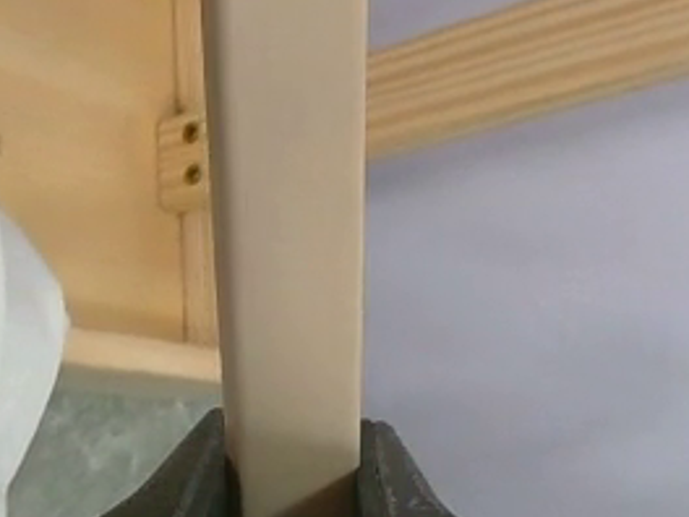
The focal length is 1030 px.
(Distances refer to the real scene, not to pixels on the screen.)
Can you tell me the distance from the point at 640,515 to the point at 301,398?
542mm

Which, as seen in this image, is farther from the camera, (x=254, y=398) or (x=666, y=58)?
(x=666, y=58)

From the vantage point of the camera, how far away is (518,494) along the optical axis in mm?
638

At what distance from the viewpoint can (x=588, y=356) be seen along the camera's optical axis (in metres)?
0.606

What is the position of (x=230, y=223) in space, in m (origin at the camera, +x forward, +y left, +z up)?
(0.105, 0.012, 0.003)

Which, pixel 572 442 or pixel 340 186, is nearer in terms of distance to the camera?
pixel 340 186

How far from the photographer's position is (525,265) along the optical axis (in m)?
0.615

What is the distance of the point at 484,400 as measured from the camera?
639 millimetres

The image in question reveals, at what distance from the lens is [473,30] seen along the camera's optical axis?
44.3cm

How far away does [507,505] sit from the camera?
0.642 m

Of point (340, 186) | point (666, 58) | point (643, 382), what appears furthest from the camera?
point (643, 382)

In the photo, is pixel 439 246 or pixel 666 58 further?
pixel 439 246

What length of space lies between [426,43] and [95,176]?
0.167 metres

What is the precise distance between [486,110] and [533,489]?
293 mm

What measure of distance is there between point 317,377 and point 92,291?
373mm

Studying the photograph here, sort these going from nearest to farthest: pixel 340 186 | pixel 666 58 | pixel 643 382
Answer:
pixel 340 186, pixel 666 58, pixel 643 382

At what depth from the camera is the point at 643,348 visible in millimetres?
590

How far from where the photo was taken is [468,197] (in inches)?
24.60

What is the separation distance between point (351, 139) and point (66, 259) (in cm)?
37.5

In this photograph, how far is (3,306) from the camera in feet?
1.067

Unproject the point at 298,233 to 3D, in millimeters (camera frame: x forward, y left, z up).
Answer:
(106, 5, 2)

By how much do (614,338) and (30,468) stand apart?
0.341 metres

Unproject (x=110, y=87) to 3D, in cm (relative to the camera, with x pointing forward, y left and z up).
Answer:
(50.9, 11.5, 8.4)
